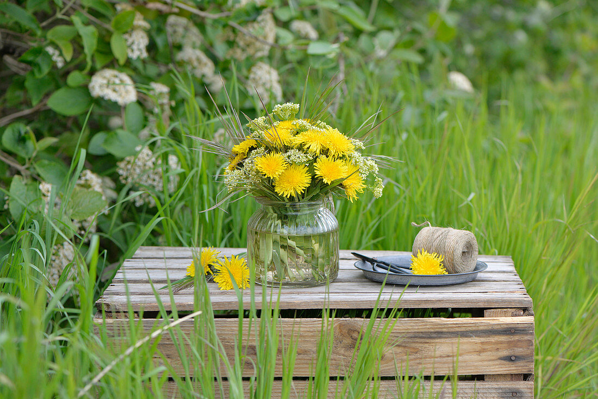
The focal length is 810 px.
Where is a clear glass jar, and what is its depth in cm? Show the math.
Pixel: (293, 243)
Edges: (247, 231), (338, 255)
Size in the image = √((338 - 247)² + (255 - 231)²) = 94 px
Actual size ≈ 11.1 cm
Depth = focal length · actual size / size in the image = 810 · 11.1 / 94 = 95.6 cm
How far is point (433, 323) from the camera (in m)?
0.941
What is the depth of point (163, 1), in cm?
133.4
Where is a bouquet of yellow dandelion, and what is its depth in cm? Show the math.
Pixel: (294, 189)
Edges: (289, 103), (302, 286)
Size in the image = √((302 - 289)² + (286 - 103)²) = 183 px
Actual size ≈ 21.5 cm
Depth = focal length · actual size / size in the image = 810 · 21.5 / 183 = 95.2 cm
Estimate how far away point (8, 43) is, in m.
1.359
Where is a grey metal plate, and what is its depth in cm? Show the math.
Pixel: (415, 279)
Edges: (355, 267), (483, 270)
Size in the image = √((483 - 355)² + (270 - 267)²) = 128 px
Actual size ≈ 15.7 cm
Depth = focal length · actual size / size in the image = 810 · 15.7 / 128 = 99.4 cm
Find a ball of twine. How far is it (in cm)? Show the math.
Pixel: (448, 246)
Edges: (411, 224), (477, 259)
Size in the image = √((477 - 411)² + (259 - 224)²) = 75 px
Actual size ≈ 9.3 cm
Depth = focal length · actual size / size in the image = 810 · 9.3 / 75 = 100.4 cm
